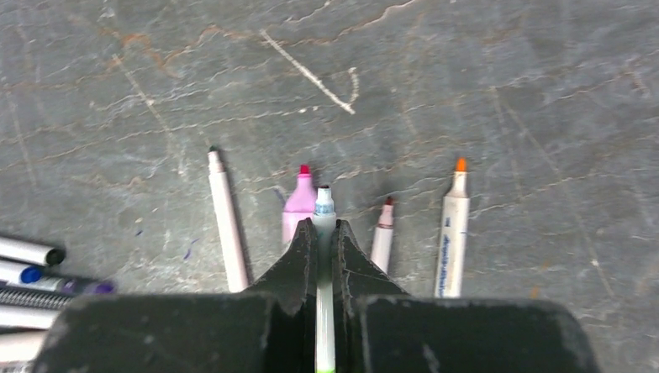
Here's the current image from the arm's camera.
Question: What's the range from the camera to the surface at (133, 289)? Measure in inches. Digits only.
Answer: 8.3

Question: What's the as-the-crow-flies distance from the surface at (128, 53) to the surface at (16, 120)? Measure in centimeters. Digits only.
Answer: 8.1

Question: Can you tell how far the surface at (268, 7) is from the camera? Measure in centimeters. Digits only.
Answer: 20.1

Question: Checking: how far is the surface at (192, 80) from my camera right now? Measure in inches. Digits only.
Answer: 8.1

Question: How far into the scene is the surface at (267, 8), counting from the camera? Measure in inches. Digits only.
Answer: 7.9

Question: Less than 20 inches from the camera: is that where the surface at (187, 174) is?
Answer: yep

